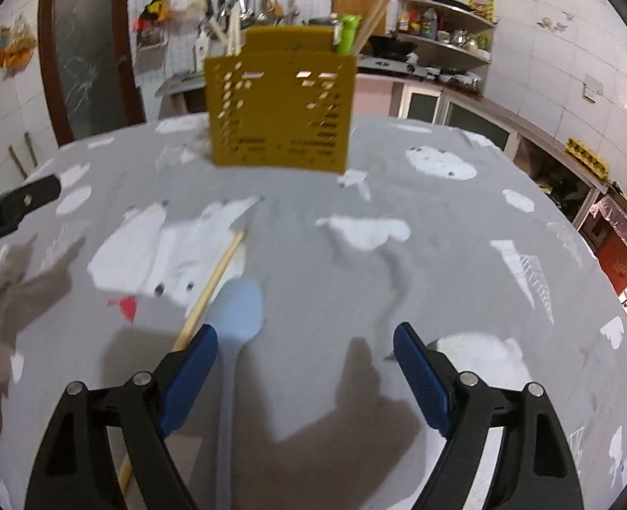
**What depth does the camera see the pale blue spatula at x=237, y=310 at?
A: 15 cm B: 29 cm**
A

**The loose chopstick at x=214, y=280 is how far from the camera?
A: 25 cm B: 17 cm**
B

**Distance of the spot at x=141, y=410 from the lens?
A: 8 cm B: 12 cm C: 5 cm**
C

